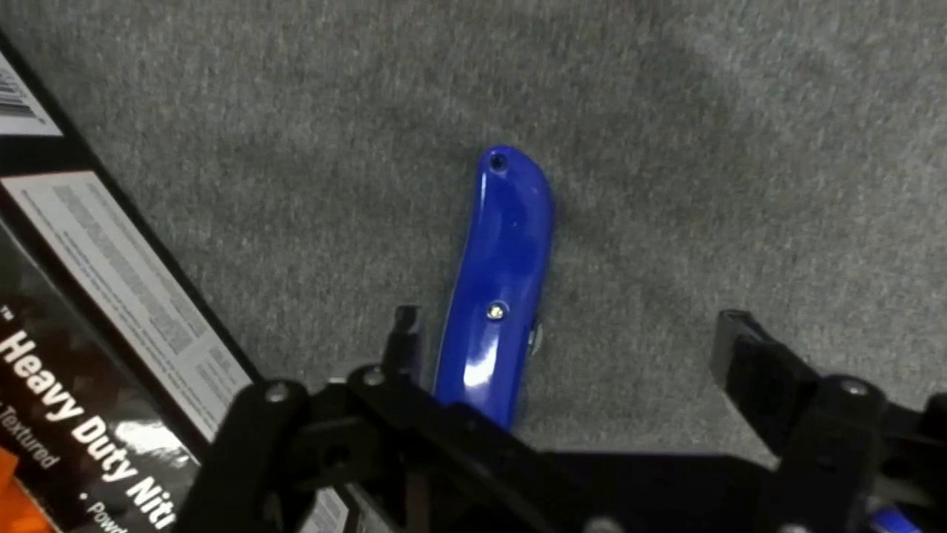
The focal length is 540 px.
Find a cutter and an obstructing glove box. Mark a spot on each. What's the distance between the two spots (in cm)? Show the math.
Cutter: pixel (499, 274), depth ≈ 19.5 cm
Obstructing glove box: pixel (100, 340), depth ≈ 15.1 cm
Difference in the image plane ≈ 11.4 cm
Depth difference = 19.5 - 15.1 = 4.4 cm
Total distance = √(difference in the image plane² + depth difference²) = √(11.4² + 4.4²) = 12.2 cm
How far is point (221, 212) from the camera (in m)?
0.200
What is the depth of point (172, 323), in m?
0.180
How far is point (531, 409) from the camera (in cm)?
22.1
